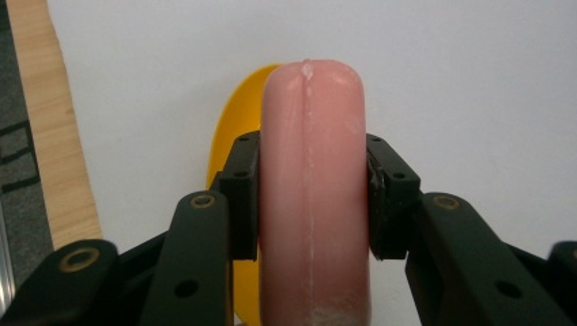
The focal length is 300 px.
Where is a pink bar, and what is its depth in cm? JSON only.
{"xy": [313, 148], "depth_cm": 7.0}
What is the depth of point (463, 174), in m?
0.19
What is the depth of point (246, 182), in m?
0.07
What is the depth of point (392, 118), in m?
0.20
